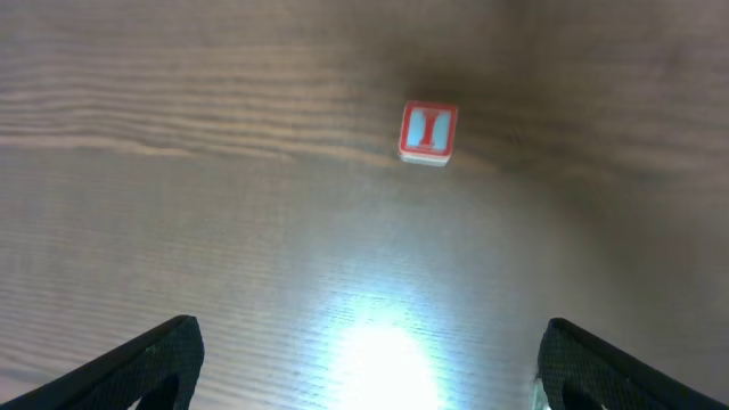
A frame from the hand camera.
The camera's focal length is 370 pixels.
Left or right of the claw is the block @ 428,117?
right
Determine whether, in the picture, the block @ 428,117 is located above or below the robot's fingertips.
above
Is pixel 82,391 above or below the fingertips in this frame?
below
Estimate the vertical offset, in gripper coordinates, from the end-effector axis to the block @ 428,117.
up by 2.4 centimeters
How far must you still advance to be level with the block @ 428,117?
14.3 centimeters
